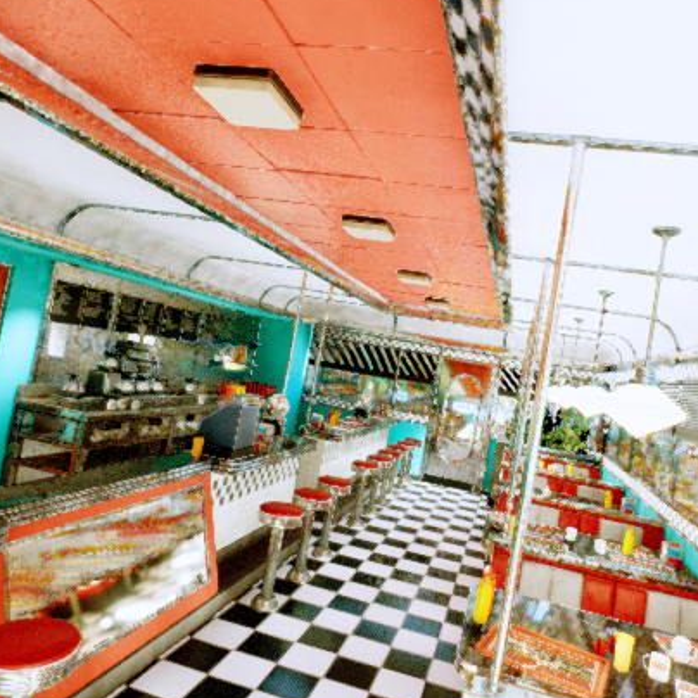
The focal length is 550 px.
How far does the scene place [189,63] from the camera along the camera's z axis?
7.49ft

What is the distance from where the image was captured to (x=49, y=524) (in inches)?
123

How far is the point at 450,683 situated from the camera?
13.0 ft

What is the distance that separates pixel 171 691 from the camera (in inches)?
138

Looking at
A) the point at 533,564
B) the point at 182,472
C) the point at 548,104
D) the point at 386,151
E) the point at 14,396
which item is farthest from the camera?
the point at 14,396

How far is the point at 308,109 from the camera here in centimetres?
248

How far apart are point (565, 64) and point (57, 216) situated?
4.73 meters

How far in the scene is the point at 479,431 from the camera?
1066 cm

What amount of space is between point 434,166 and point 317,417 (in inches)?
202

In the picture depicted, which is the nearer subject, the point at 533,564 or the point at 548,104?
the point at 548,104

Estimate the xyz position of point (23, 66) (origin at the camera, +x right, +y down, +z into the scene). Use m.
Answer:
(-1.41, -1.24, 2.52)

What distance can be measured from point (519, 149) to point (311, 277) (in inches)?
206

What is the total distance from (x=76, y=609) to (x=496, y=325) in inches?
276

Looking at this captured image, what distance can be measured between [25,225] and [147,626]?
3298mm

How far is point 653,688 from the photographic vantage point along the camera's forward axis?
2453 mm

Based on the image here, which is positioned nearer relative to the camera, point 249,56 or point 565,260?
point 565,260

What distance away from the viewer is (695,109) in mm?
1627

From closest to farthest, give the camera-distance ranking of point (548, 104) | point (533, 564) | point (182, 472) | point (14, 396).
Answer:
1. point (548, 104)
2. point (533, 564)
3. point (182, 472)
4. point (14, 396)

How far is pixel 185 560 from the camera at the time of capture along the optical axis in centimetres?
423

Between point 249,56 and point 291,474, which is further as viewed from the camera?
point 291,474

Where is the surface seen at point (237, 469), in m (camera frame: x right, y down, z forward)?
(-0.89, 0.98, 4.67)

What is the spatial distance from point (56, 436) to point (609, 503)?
20.1 feet

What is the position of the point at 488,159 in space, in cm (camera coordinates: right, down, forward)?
(55, -75, 211)
